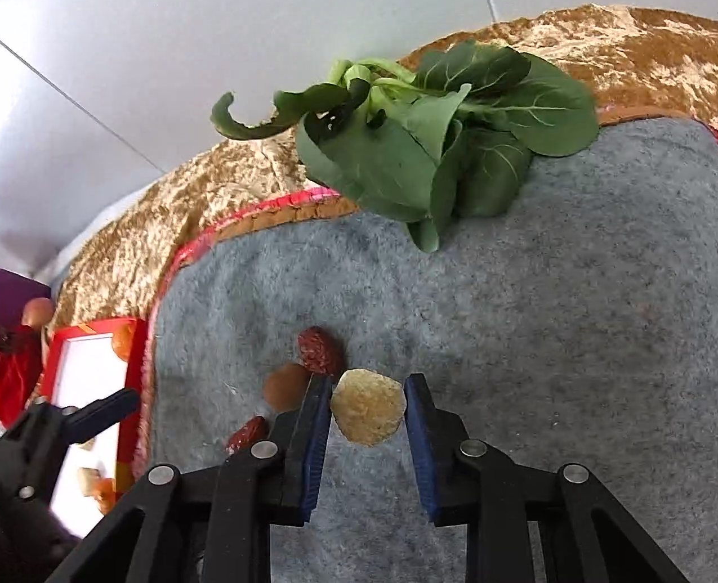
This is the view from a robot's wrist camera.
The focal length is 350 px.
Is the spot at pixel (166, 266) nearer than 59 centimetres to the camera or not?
Yes
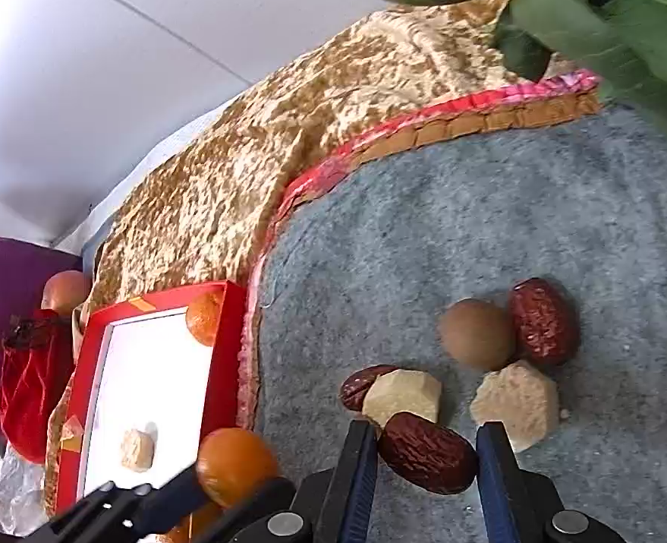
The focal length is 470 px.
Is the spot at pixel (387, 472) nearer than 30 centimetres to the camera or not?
Yes
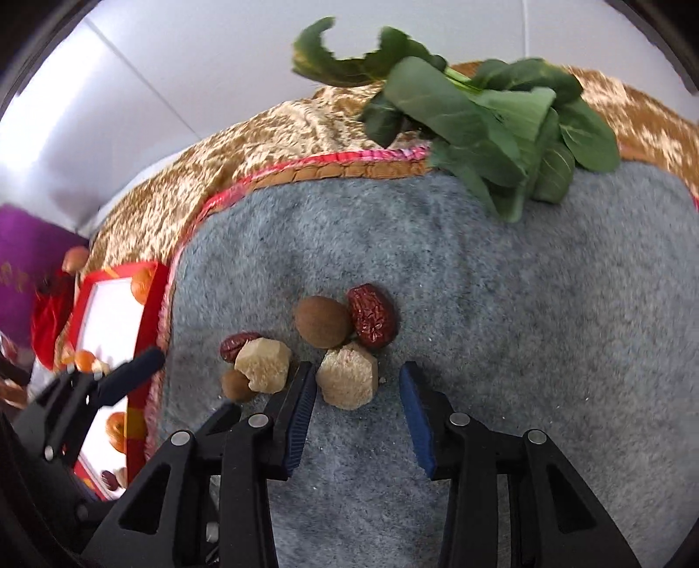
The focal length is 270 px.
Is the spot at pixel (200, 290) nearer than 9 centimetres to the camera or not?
No
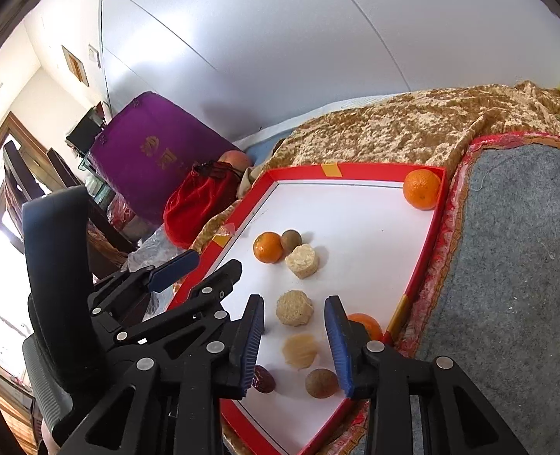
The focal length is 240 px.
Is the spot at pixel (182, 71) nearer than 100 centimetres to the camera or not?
Yes
